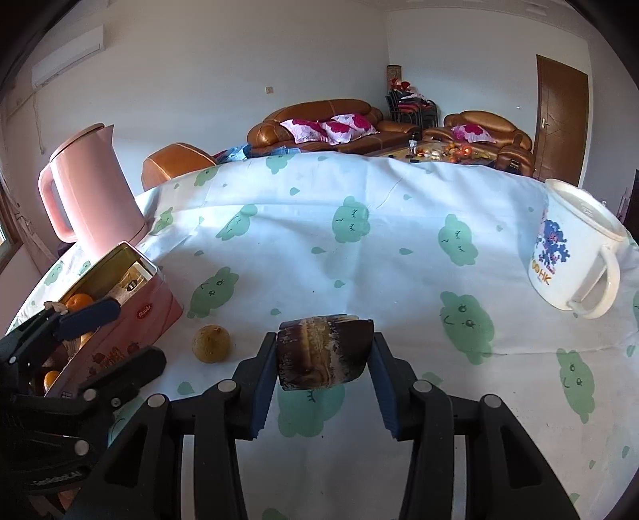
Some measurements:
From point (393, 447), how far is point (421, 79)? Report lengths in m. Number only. 4.574
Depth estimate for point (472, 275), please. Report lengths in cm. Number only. 19.6
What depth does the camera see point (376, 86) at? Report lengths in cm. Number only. 308.9
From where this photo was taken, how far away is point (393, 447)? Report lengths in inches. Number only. 4.1
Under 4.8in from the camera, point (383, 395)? yes
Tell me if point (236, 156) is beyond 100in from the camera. no
